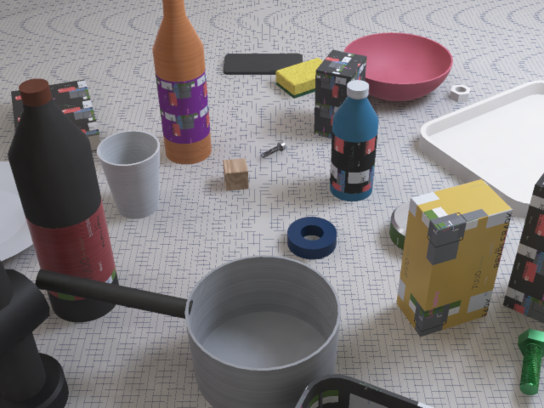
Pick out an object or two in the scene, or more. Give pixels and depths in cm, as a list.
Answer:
- box (451, 256): 81.6 cm

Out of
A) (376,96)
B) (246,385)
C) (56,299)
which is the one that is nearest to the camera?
(246,385)

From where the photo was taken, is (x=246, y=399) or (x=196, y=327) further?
(x=196, y=327)

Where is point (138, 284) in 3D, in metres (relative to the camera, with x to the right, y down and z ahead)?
(-0.176, 0.106, 0.966)

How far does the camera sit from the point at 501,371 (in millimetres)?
848

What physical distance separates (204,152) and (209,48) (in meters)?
0.391

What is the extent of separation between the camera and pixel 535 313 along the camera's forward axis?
90.1cm

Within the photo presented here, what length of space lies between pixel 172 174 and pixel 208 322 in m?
0.342

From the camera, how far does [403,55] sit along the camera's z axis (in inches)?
54.85

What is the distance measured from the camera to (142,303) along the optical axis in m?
0.805

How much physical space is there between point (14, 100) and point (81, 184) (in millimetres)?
556

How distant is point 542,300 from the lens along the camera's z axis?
885 millimetres

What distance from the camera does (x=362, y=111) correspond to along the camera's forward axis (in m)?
1.013

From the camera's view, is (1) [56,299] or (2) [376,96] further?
(2) [376,96]

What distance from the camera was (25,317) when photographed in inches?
28.49

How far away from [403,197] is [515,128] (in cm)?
27.9

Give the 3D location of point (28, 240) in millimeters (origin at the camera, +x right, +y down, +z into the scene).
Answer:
(-336, 51, 1011)

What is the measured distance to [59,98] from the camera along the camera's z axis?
1.281 metres
